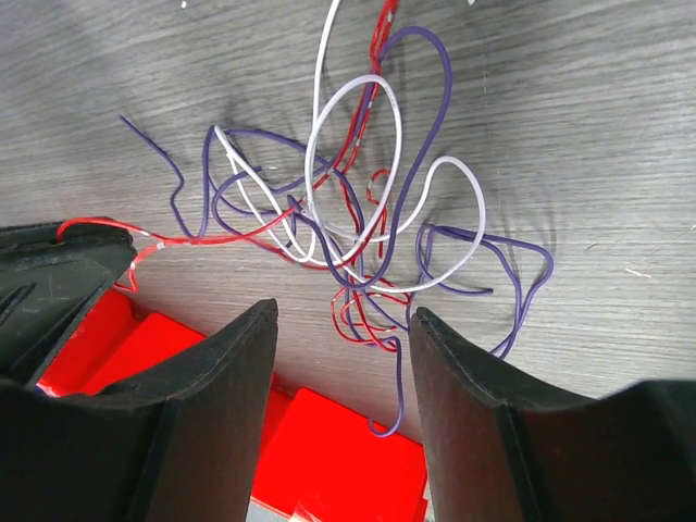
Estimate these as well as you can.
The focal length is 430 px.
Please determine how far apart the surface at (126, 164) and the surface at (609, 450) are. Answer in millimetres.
228 mm.
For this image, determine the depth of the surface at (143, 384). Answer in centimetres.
7.6 cm.
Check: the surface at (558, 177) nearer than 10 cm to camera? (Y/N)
N.
